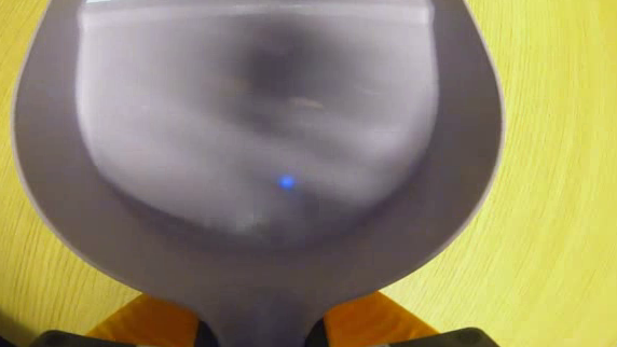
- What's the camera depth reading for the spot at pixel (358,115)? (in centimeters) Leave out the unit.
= 14.5
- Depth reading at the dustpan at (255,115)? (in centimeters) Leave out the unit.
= 14.0
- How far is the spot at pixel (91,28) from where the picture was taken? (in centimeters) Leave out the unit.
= 12.4
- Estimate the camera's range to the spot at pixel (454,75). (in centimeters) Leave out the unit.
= 13.7
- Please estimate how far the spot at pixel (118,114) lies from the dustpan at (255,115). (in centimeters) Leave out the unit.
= 6.1
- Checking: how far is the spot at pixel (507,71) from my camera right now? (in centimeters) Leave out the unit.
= 16.4
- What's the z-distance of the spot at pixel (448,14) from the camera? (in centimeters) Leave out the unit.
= 13.6
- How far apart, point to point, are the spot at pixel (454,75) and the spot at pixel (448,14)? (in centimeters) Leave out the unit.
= 3.4
